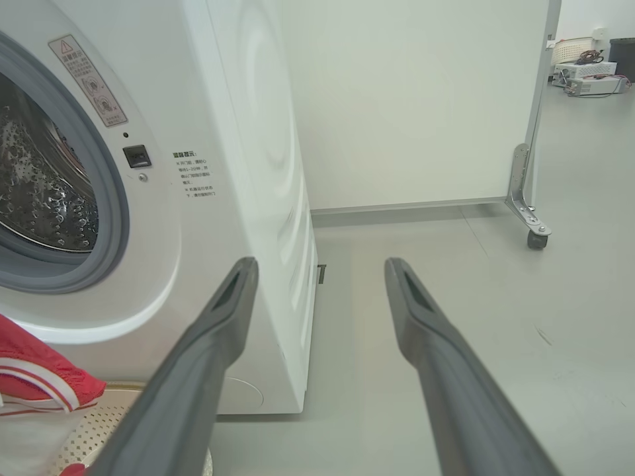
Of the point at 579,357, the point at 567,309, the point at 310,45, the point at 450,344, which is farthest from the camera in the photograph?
the point at 310,45

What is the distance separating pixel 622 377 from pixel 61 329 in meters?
0.882

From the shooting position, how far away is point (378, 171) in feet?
3.016

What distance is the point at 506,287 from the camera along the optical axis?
2.446 feet

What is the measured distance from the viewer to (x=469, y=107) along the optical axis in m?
0.802

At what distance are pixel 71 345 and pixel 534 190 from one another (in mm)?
1120

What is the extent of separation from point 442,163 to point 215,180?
75.1 centimetres

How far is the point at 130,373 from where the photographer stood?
0.465 meters

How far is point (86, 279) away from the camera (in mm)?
389

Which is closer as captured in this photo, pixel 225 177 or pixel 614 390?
pixel 225 177

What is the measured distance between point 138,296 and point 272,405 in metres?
0.262

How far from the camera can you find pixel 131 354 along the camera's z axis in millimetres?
440

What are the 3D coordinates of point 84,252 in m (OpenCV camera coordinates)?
(-0.331, 0.020, 0.448)

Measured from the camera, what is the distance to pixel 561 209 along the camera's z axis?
38.48 inches

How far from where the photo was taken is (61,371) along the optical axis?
297 millimetres

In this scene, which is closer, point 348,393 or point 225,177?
point 225,177

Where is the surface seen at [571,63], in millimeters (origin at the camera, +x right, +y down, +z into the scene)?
(1735, -1193, 2190)

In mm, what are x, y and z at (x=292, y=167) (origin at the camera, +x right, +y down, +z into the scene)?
(-47, -128, 587)

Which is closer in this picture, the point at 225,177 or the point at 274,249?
the point at 225,177

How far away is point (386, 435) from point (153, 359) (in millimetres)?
366

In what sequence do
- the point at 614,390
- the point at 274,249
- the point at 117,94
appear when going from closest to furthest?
the point at 117,94 → the point at 274,249 → the point at 614,390

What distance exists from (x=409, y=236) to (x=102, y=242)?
0.790 m

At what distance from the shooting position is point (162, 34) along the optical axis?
0.767 ft
